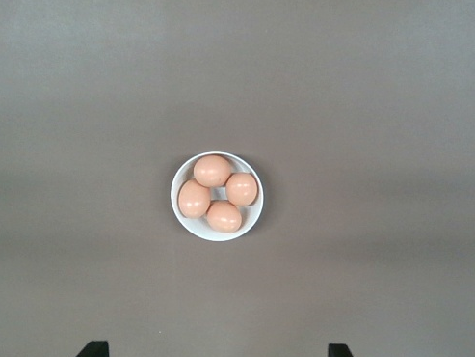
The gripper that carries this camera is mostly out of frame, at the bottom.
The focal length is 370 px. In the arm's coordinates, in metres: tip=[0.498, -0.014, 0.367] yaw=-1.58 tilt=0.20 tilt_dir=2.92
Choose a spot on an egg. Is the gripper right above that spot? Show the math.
Egg: at (193, 200)
Where the gripper would land: (245, 185)
Offset right in the picture ≈ -0.066 m
Offset up in the picture ≈ -0.019 m
Picture right, in the arm's axes = (cos(yaw), sin(yaw)) = (cos(-1.58), sin(-1.58)) = (-0.009, -1.000)
Picture up, in the arm's axes = (-sin(yaw), cos(yaw)) = (1.000, -0.009)
Move = offset right * picture right + offset up * picture up = -0.066 * (-0.009, -1.000) + (-0.019) * (1.000, -0.009) = (-0.018, 0.066) m
Target = tip + move = (0.498, -0.014) + (-0.018, 0.066) = (0.480, 0.052) m
Length of the move = sqrt((-0.018)^2 + 0.066^2) = 0.068 m
Lined up (within 0.02 m)? 0.068 >= 0.02, so no
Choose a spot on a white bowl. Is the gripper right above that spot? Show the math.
White bowl: at (199, 228)
Where the gripper would land: (245, 185)
Offset right in the picture ≈ -0.060 m
Offset up in the picture ≈ -0.061 m
Picture right, in the arm's axes = (cos(yaw), sin(yaw)) = (cos(-1.58), sin(-1.58)) = (-0.009, -1.000)
Picture up, in the arm's axes = (-sin(yaw), cos(yaw)) = (1.000, -0.009)
Move = offset right * picture right + offset up * picture up = -0.060 * (-0.009, -1.000) + (-0.061) * (1.000, -0.009) = (-0.060, 0.061) m
Target = tip + move = (0.498, -0.014) + (-0.060, 0.061) = (0.438, 0.047) m
Length of the move = sqrt((-0.060)^2 + 0.061^2) = 0.086 m
Lined up (within 0.02 m)? 0.086 >= 0.02, so no
